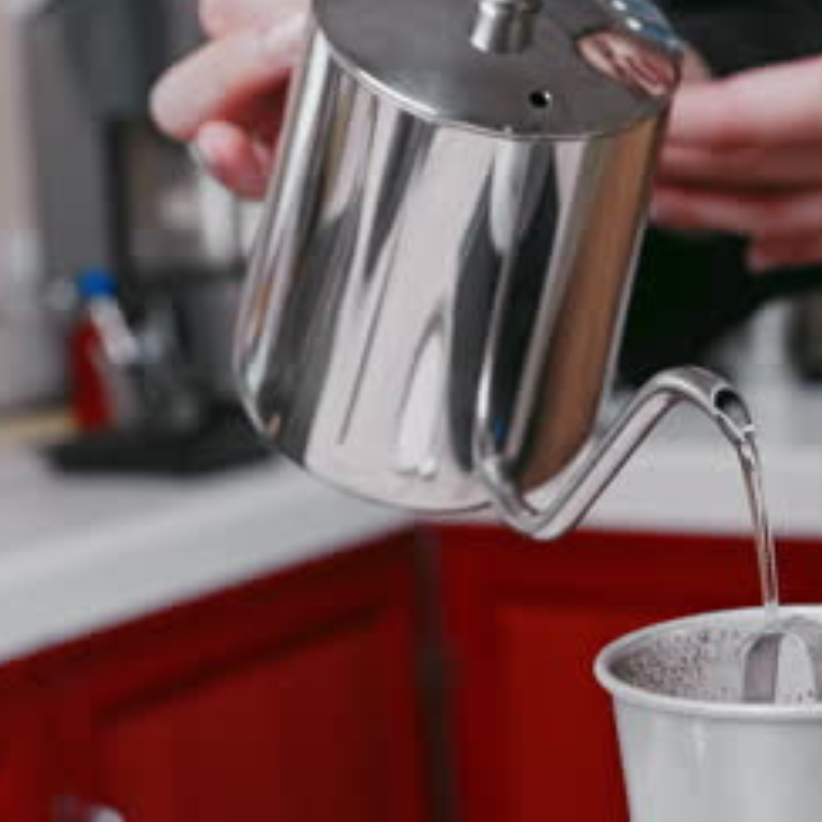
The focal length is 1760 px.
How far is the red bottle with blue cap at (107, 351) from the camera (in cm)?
160.9
